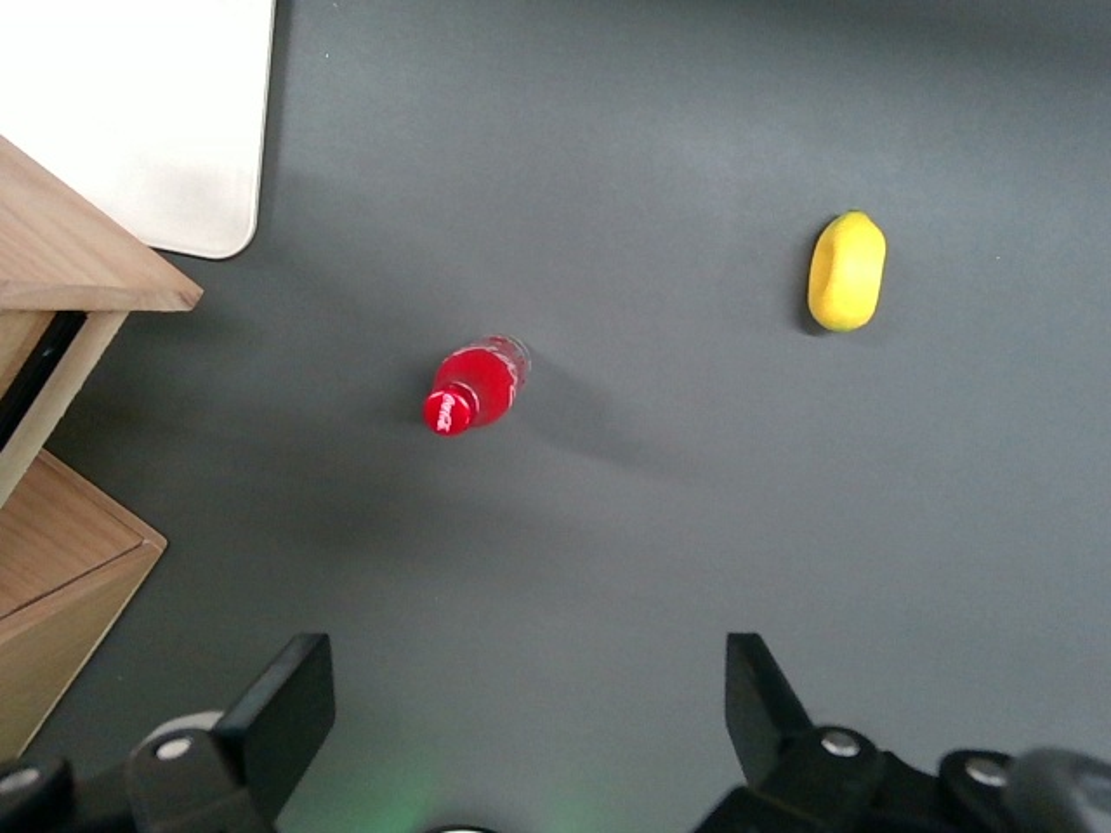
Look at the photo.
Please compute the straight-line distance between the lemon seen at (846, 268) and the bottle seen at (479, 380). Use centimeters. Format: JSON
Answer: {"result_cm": 27.1}
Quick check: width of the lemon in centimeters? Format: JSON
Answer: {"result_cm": 5.0}
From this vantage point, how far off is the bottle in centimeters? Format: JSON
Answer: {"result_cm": 39.7}
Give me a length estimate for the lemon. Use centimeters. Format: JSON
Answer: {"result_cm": 8.7}
